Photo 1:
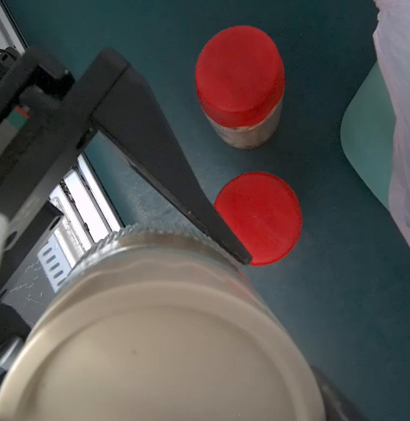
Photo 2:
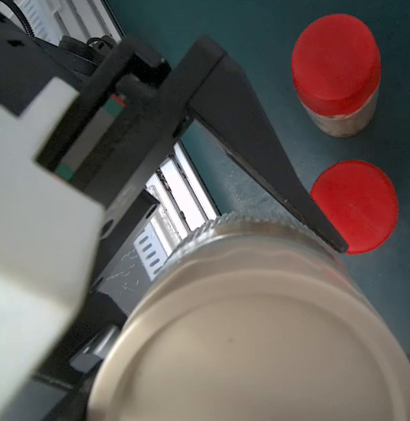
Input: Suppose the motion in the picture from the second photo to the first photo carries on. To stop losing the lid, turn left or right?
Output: left
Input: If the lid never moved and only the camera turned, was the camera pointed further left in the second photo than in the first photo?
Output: yes
